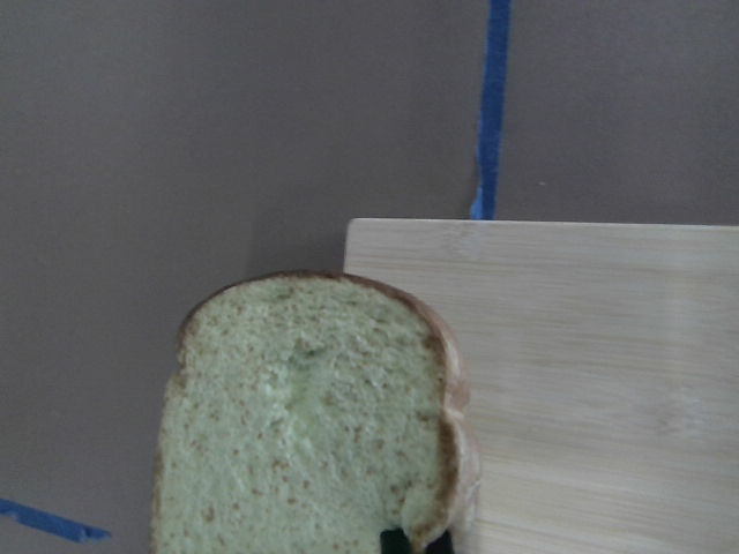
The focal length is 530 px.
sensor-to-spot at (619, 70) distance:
22.0 centimetres
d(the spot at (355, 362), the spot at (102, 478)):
20.9 centimetres
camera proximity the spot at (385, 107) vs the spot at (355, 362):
The spot at (355, 362)
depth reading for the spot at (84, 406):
29.3 centimetres
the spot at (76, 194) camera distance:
31.0 centimetres
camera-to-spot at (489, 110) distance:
23.6 centimetres
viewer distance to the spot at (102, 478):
28.4 centimetres
